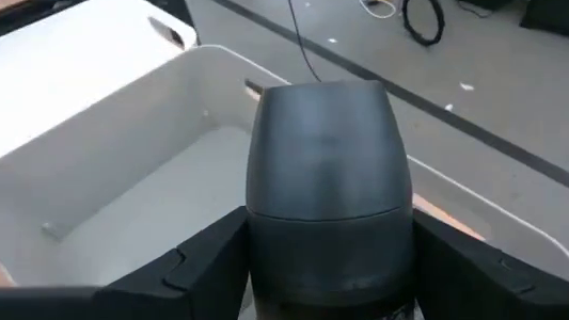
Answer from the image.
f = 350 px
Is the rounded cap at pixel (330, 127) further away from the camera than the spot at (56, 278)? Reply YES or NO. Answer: NO
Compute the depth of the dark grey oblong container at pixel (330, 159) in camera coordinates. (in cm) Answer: 8.1 cm.
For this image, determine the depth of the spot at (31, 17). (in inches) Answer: The depth is 16.8 in.
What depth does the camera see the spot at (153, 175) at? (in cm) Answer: Depth: 27.9 cm.
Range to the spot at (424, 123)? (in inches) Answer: It's roughly 57.9 in from the lens.
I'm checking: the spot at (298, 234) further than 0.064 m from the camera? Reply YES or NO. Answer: YES
